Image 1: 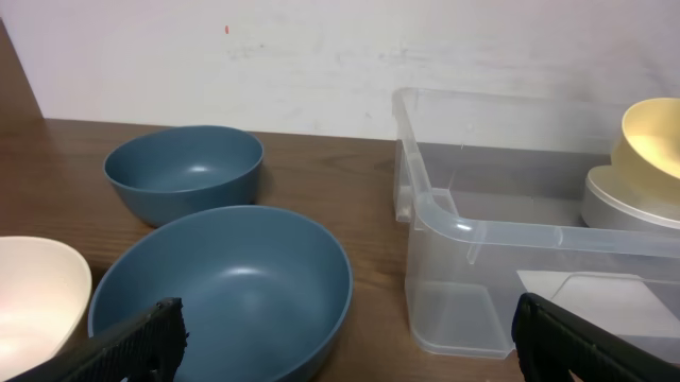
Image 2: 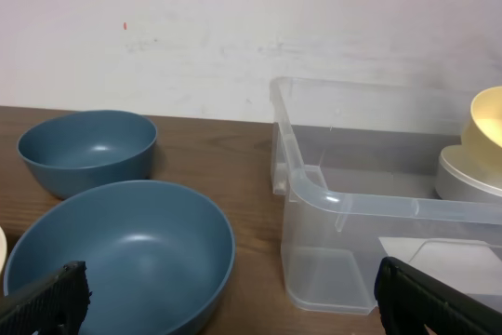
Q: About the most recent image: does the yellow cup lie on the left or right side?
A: Right
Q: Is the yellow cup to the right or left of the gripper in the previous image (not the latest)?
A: Right
